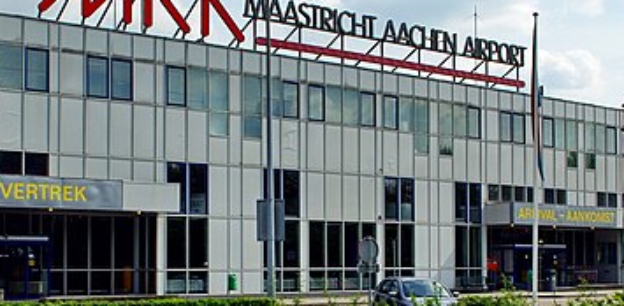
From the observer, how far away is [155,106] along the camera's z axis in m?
48.5

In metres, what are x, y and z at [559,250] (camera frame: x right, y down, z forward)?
(13.29, 5.23, 66.20)

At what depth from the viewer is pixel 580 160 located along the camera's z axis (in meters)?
66.4

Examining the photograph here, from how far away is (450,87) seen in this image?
6034 centimetres

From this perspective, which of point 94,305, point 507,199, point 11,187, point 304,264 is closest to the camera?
point 94,305

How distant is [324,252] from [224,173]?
637cm

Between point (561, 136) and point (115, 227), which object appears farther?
point (561, 136)

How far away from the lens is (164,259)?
47985 millimetres

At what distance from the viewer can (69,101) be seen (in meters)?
46.1

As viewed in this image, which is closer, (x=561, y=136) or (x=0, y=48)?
(x=0, y=48)

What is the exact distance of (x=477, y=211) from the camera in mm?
60790

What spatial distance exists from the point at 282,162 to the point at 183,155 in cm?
474

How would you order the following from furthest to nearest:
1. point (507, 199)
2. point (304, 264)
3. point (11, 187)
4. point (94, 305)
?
point (507, 199) > point (304, 264) > point (11, 187) > point (94, 305)

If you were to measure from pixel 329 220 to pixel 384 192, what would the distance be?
387 centimetres

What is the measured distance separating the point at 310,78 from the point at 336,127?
254 centimetres

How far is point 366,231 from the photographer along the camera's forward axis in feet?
183

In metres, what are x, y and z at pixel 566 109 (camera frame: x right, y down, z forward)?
(13.55, -2.29, 65.65)

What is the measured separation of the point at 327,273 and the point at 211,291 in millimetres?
6480

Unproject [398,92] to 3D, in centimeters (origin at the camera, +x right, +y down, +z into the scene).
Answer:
(404, -285, 5781)

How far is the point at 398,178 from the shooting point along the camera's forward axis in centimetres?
5737

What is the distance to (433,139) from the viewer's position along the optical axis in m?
59.1

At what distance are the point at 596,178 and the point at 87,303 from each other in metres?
48.9

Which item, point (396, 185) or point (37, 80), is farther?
point (396, 185)
